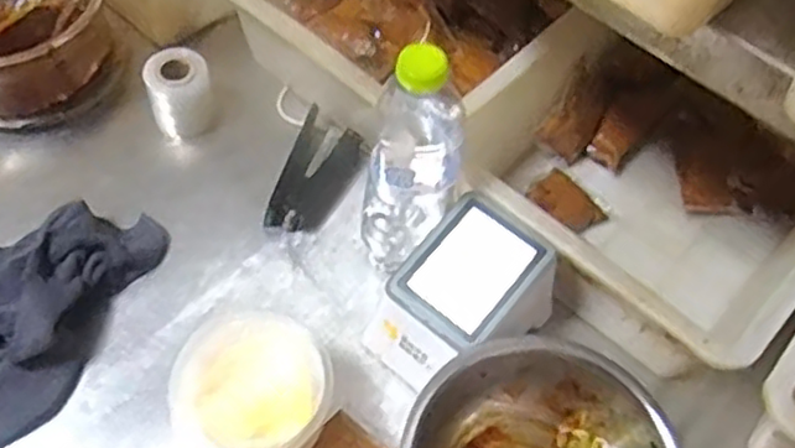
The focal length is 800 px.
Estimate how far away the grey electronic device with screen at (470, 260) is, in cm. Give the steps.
Endpoints: (513, 217), (430, 328)
True size ≈ 10.4 cm
Apparent size = √((513 - 430)² + (328 - 217)²) = 139 px
Depth = focal length · true size / apparent size = 800 · 10.4 / 139 = 59.9 cm
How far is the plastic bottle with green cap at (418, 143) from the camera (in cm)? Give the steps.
Endpoints: (427, 42), (392, 273)
True size ≈ 17.4 cm
Apparent size = √((427 - 392)² + (273 - 42)²) = 234 px
Depth = focal length · true size / apparent size = 800 · 17.4 / 234 = 59.5 cm
